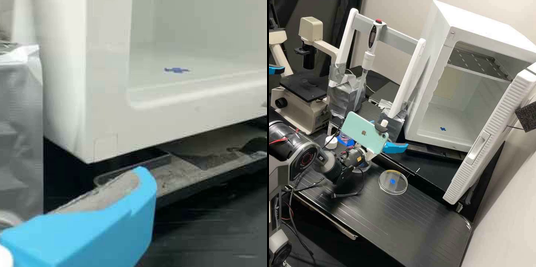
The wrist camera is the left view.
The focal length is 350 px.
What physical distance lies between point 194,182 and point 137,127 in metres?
0.05

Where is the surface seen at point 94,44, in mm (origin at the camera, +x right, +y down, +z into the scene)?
(-23, -53, 204)

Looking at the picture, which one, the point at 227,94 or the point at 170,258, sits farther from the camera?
the point at 227,94

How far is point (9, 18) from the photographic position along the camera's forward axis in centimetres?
27.2

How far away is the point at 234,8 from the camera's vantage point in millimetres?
458

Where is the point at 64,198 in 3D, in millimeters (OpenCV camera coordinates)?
(-52, 50, 262)

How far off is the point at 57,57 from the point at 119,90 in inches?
1.85

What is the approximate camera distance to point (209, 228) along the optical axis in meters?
0.24

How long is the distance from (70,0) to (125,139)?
97 millimetres

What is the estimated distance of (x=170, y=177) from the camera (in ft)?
0.81

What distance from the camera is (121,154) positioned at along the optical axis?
0.27m

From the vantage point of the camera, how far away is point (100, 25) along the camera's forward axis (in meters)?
0.20

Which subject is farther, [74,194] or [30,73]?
[74,194]

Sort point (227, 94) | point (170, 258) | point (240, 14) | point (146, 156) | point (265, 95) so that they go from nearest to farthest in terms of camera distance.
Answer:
point (170, 258)
point (146, 156)
point (227, 94)
point (265, 95)
point (240, 14)

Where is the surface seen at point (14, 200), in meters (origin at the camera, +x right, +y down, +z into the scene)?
(-0.074, 0.042, 0.212)

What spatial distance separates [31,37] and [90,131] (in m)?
0.09

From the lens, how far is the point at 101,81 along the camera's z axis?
8.48 inches

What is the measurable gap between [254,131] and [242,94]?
0.186 ft

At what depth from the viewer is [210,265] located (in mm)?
206

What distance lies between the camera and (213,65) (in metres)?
0.40

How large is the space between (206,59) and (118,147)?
247mm

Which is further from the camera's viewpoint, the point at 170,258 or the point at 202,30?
the point at 202,30

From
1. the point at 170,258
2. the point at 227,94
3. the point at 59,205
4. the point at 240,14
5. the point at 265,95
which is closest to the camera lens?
the point at 170,258
